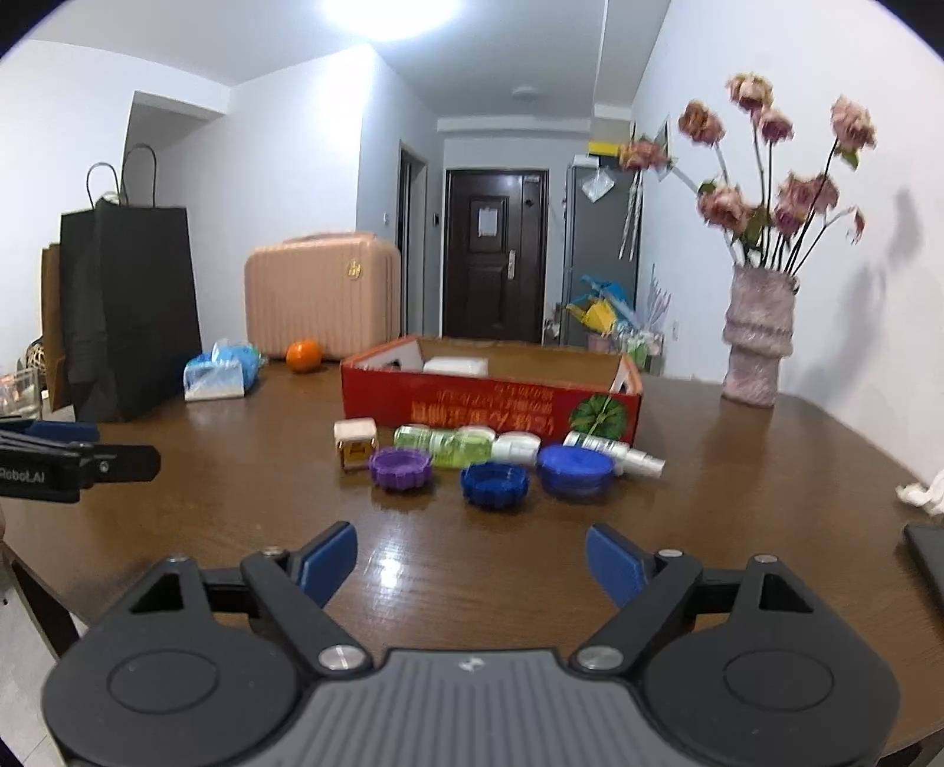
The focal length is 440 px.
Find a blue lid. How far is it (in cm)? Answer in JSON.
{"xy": [576, 469], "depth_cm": 34.4}
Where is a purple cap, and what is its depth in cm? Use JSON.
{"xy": [402, 466], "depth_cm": 36.1}
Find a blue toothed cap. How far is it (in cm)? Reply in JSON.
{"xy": [494, 482], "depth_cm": 34.0}
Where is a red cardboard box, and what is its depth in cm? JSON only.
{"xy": [472, 405], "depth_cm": 45.1}
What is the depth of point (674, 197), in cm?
186.9
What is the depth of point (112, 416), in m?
0.471
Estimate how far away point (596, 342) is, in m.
2.861
